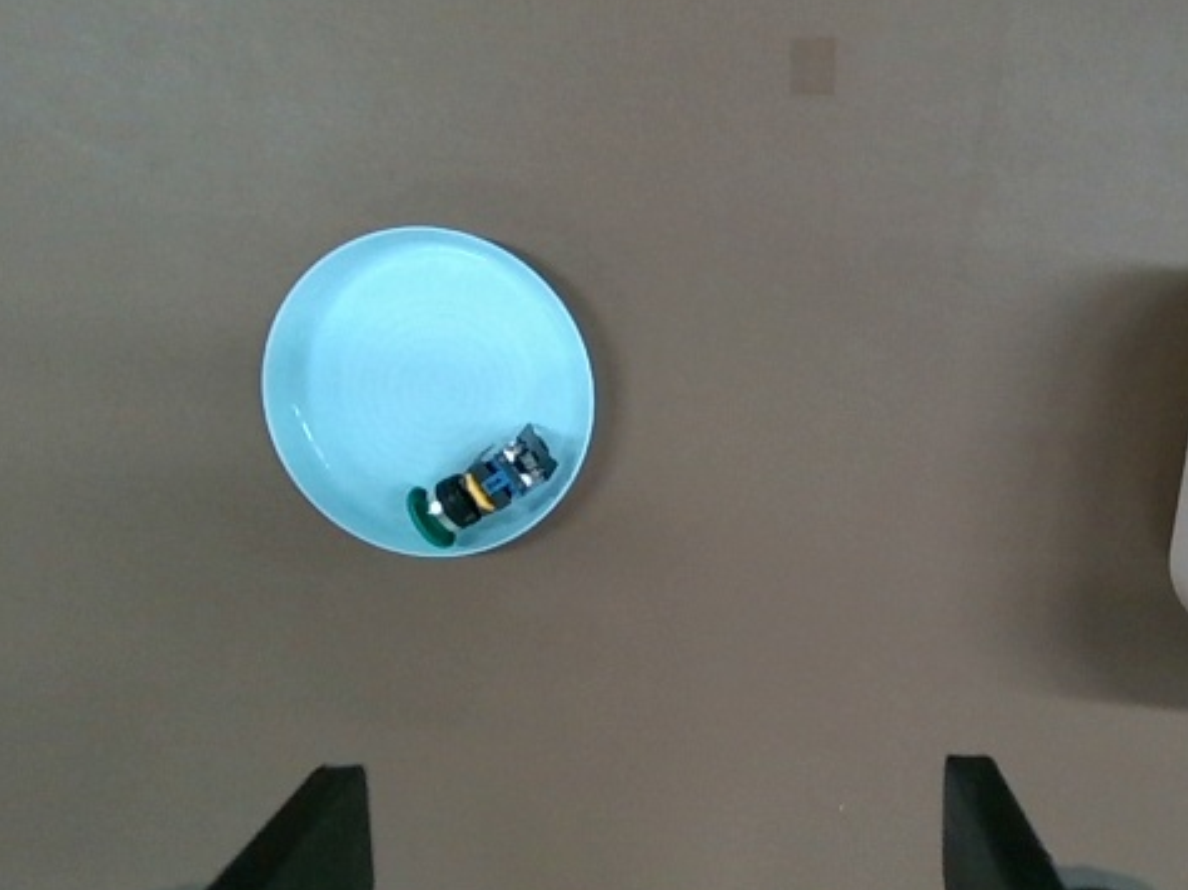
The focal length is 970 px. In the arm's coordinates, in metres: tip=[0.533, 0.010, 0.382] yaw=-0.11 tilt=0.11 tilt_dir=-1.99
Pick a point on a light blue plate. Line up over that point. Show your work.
Light blue plate: at (419, 344)
Going straight down, the gripper lands at: (729, 389)
Gap right in the image ≈ -0.174 m
Gap up in the image ≈ 0.028 m
Image right, in the arm's axes = (cos(yaw), sin(yaw)) = (cos(-0.11), sin(-0.11)) = (0.994, -0.110)
Image up, in the arm's axes = (-sin(yaw), cos(yaw)) = (0.110, 0.994)
Move = gap right × image right + gap up × image up = -0.174 × (0.994, -0.110) + 0.028 × (0.110, 0.994) = (-0.170, 0.047) m
New position = tip + move = (0.533, 0.010) + (-0.170, 0.047) = (0.363, 0.057) m
Length of the move = √((-0.170)² + 0.047²) = 0.176 m
Lined up to begin with (within 0.02 m)? 0.176 ≥ 0.02, so no
